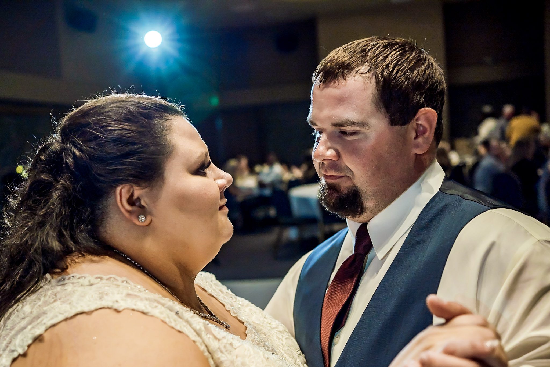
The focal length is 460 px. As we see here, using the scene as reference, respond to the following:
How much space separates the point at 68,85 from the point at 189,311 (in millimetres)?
3571

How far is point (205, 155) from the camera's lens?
1.24 metres

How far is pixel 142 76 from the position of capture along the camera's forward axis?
411 centimetres

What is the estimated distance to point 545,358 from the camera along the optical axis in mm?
987

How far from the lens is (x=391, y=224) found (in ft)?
4.32

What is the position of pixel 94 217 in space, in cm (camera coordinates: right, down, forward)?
(-44, 8, 114)

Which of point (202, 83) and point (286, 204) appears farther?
point (202, 83)

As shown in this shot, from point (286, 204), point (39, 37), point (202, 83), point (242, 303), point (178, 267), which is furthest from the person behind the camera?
point (202, 83)

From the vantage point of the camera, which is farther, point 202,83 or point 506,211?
point 202,83

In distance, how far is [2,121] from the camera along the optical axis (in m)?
3.51

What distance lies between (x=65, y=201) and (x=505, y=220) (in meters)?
1.09

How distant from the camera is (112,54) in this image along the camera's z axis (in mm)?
4074

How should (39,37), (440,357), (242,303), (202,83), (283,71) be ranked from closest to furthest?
(440,357) → (242,303) → (39,37) → (202,83) → (283,71)

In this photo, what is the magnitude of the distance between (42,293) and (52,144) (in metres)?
0.38

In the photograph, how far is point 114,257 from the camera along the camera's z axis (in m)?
1.14

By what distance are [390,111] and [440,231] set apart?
36 cm

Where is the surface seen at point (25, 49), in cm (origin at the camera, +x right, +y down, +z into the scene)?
(-194, -104, 360)

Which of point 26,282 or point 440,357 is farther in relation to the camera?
point 26,282

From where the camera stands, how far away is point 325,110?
1348 millimetres

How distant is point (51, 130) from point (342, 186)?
305 cm

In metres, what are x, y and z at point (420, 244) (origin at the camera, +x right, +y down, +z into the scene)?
(0.39, 0.16, 1.23)

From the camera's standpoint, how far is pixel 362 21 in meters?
6.74

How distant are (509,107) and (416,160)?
7257 millimetres
